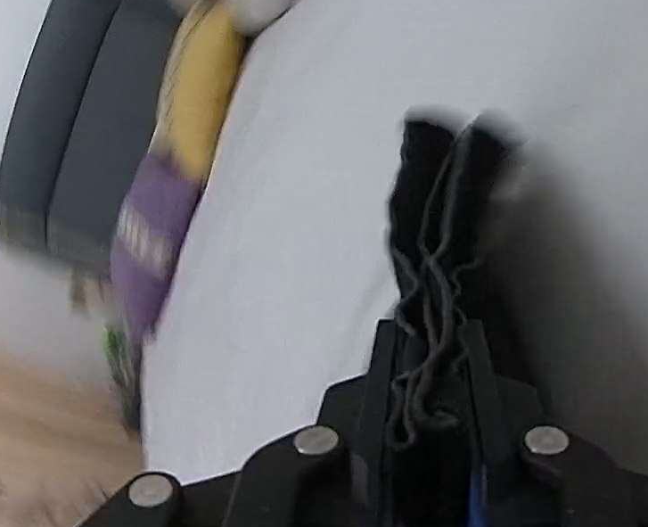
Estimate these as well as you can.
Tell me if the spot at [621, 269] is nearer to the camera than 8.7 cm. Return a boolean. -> false
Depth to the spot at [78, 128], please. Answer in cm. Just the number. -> 189
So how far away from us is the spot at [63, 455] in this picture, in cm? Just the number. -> 174
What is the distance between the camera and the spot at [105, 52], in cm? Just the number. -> 181
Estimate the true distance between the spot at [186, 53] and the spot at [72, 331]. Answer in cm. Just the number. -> 145
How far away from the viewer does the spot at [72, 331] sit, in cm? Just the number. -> 221
